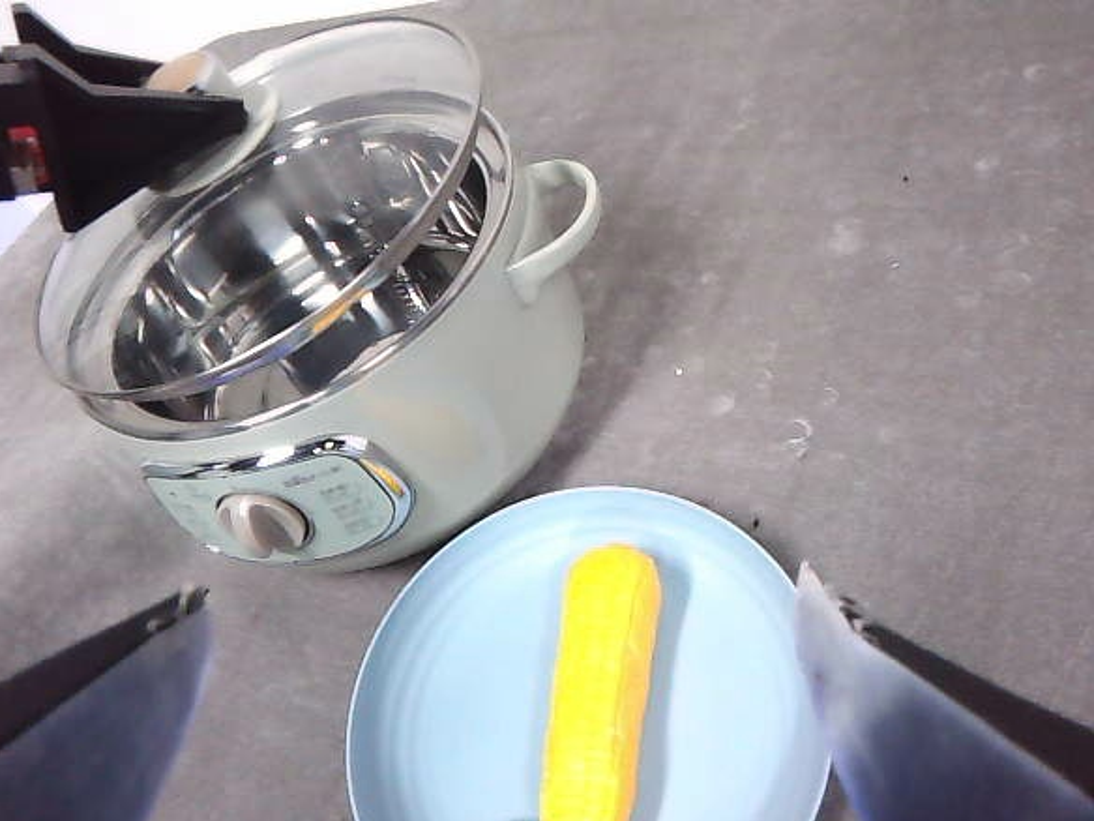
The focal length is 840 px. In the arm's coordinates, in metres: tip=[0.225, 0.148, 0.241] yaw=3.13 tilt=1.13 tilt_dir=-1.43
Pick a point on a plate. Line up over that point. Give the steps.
Plate: at (456, 713)
Going straight down, the gripper lands: below the image
Error right in the image ≈ -0.093 m
Error up in the image ≈ 0.094 m
Image right, in the arm's axes = (cos(yaw), sin(yaw)) = (cos(3.13), sin(3.13)) = (-1.000, 0.012)
Image up, in the arm's axes = (-sin(yaw), cos(yaw)) = (-0.012, -1.000)
Move = error right × image right + error up × image up = -0.093 × (-1.000, 0.012) + 0.094 × (-0.012, -1.000) = (0.092, -0.095) m
Goal = tip + move = (0.225, 0.148) + (0.092, -0.095) = (0.317, 0.053) m
Distance to move = √(0.092² + (-0.095)²) = 0.132 m
Lined up already (within 0.02 m)? 0.132 ≥ 0.02, so no
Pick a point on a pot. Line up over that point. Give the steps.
Pot: at (403, 415)
Going straight down, the gripper lands: below the image
Error right in the image ≈ -0.084 m
Error up in the image ≈ 0.179 m
Image right, in the arm's axes = (cos(yaw), sin(yaw)) = (cos(3.13), sin(3.13)) = (-1.000, 0.012)
Image up, in the arm's axes = (-sin(yaw), cos(yaw)) = (-0.012, -1.000)
Move = error right × image right + error up × image up = -0.084 × (-1.000, 0.012) + 0.179 × (-0.012, -1.000) = (0.082, -0.180) m
Goal = tip + move = (0.225, 0.148) + (0.082, -0.180) = (0.307, -0.032) m
Distance to move = √(0.082² + (-0.180)²) = 0.198 m
Lined up already (within 0.02 m)? 0.198 ≥ 0.02, so no
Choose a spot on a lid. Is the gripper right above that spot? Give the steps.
Lid: at (272, 207)
Going straight down, the gripper lands: below the image
Error right in the image ≈ -0.171 m
Error up in the image ≈ 0.346 m
Image right, in the arm's axes = (cos(yaw), sin(yaw)) = (cos(3.13), sin(3.13)) = (-1.000, 0.012)
Image up, in the arm's axes = (-sin(yaw), cos(yaw)) = (-0.012, -1.000)
Move = error right × image right + error up × image up = -0.171 × (-1.000, 0.012) + 0.346 × (-0.012, -1.000) = (0.167, -0.348) m
Goal = tip + move = (0.225, 0.148) + (0.167, -0.348) = (0.392, -0.200) m
Distance to move = √(0.167² + (-0.348)²) = 0.386 m
Lined up (within 0.02 m)? 0.386 ≥ 0.02, so no
